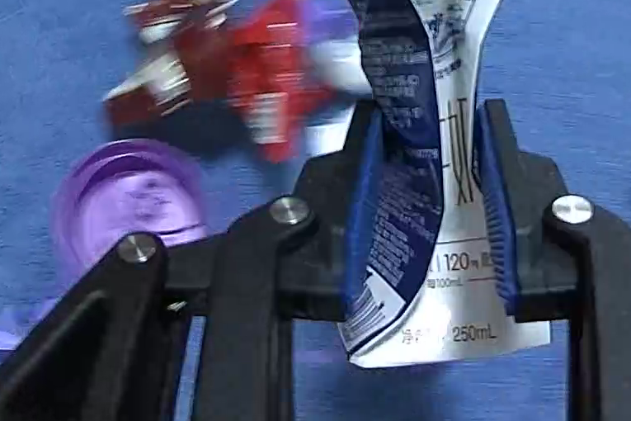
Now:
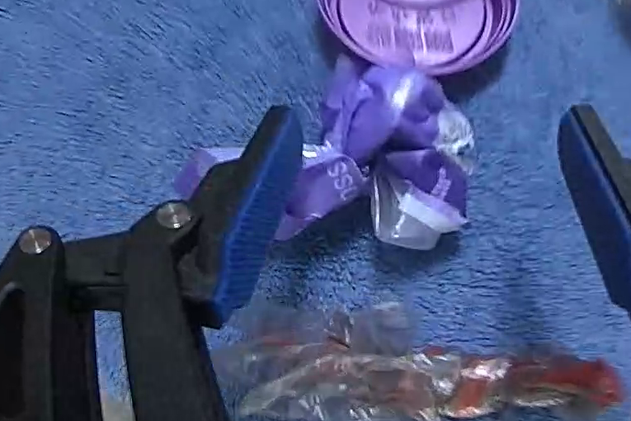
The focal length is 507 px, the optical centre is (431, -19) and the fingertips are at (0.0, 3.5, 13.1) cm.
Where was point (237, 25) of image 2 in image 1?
[22, 209]
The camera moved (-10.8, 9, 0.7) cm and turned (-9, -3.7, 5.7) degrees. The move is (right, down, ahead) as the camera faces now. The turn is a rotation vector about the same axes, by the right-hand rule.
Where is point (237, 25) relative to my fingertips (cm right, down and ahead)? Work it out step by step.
Same point in image 1: (22, 209)
Lens distortion: too large to triangulate
Depth ≈ 20.4 cm
Right of the camera ≈ -8.2 cm
Down from the camera ≈ 1.9 cm
From the fingertips = (right, down, depth) − fingertips = (-8.2, 1.9, 20.4) − (0.0, 3.5, 13.1) = (-8.2, -1.6, 7.3) cm
Is that point where the fingertips would close? no
